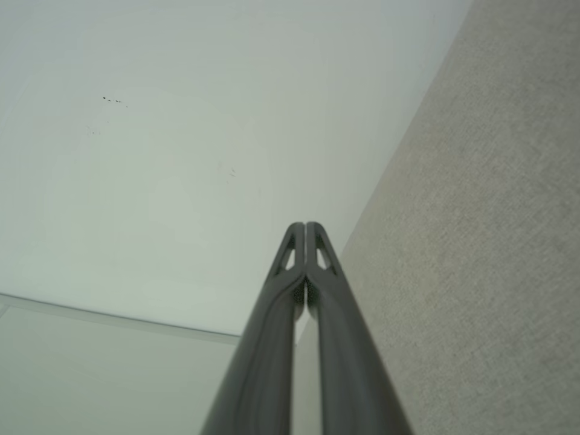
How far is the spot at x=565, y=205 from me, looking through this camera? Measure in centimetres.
around 14.9 cm
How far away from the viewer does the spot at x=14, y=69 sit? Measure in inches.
around 20.7 in
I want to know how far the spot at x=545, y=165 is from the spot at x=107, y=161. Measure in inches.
around 28.2 in
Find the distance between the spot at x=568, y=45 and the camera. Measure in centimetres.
around 16.5 cm
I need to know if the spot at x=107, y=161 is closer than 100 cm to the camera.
yes
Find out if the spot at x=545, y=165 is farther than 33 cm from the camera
no
